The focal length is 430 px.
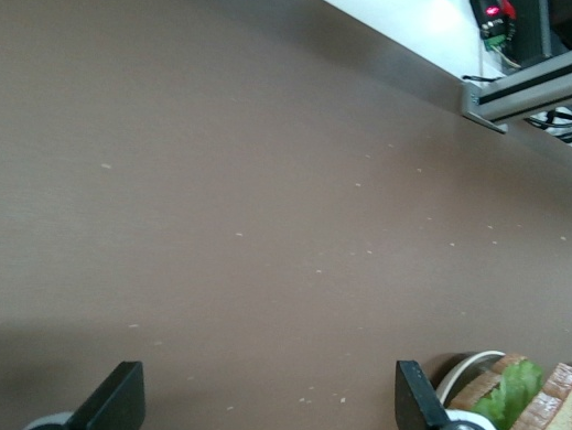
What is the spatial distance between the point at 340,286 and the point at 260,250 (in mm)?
80

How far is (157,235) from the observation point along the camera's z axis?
272 millimetres

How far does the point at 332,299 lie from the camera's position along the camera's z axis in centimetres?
34.4

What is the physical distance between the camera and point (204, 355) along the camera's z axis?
0.28 m

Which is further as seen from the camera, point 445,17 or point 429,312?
point 445,17

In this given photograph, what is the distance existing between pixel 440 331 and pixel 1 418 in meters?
0.35

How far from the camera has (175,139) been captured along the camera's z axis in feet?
0.94

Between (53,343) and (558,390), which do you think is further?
(558,390)

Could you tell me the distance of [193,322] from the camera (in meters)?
0.28

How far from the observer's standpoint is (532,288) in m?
0.52

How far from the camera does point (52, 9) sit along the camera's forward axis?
0.25 meters

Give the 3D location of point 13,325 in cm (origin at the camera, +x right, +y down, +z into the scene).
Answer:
(-14.1, 5.7, 22.4)

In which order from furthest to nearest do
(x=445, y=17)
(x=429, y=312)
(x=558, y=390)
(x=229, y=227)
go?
(x=445, y=17) > (x=429, y=312) > (x=558, y=390) > (x=229, y=227)

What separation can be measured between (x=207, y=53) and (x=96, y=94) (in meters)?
0.09

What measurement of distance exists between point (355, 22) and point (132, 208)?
274 millimetres

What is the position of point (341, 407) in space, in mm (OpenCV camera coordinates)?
(43, 151, 336)

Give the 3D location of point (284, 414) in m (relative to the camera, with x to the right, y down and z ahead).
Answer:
(-0.001, 0.143, 0.307)

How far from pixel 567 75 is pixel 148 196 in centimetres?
40.0

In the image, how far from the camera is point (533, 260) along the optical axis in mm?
533

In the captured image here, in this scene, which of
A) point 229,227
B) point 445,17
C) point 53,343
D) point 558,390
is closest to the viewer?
point 53,343

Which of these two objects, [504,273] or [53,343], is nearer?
[53,343]

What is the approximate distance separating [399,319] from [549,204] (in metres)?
0.34

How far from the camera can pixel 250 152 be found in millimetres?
318
